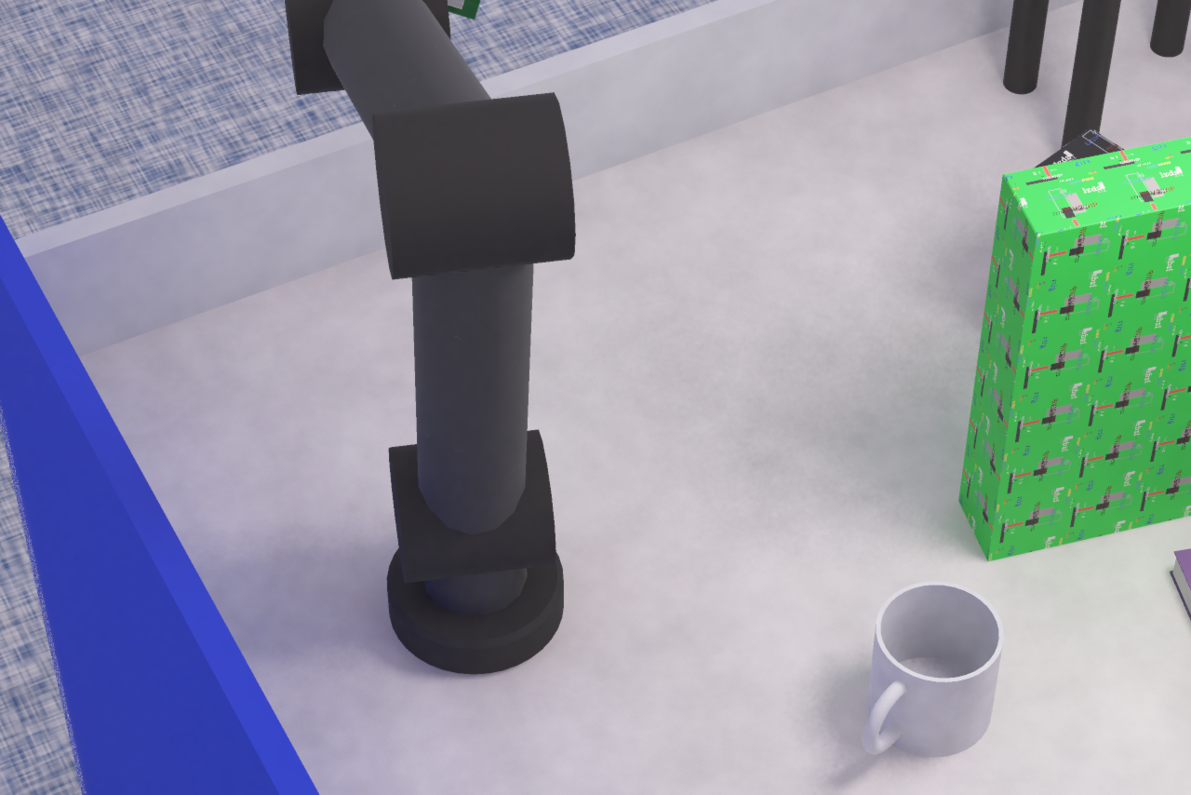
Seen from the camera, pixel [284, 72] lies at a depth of 3.34 meters.
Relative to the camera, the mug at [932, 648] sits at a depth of 1.96 meters.
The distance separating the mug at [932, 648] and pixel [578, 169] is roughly 0.52 meters.
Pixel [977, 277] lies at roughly 2.21 meters from the camera.
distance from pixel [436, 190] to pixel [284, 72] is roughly 1.84 meters
